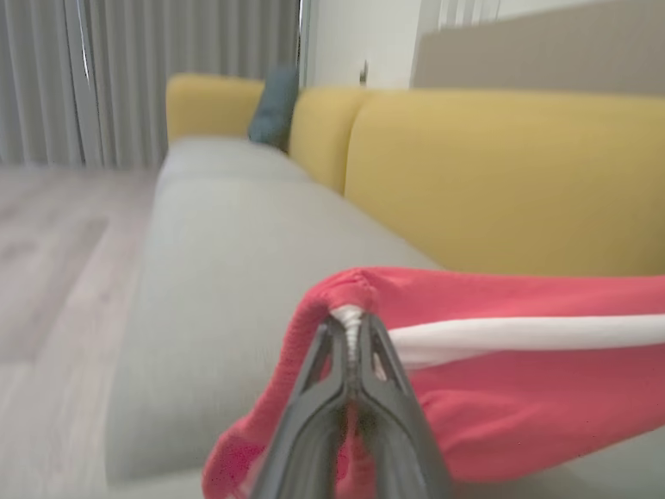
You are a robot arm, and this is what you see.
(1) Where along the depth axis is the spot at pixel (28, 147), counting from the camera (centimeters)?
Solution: approximately 308.4 centimeters
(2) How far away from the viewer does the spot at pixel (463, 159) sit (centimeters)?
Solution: approximately 85.5 centimeters
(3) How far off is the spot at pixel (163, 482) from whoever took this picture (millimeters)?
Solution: approximately 288 millimeters
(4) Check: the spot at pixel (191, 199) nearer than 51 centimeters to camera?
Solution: nope
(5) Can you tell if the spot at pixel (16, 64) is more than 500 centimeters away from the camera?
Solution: nope
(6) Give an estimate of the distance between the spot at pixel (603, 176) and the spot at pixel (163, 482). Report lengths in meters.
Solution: approximately 0.613 meters
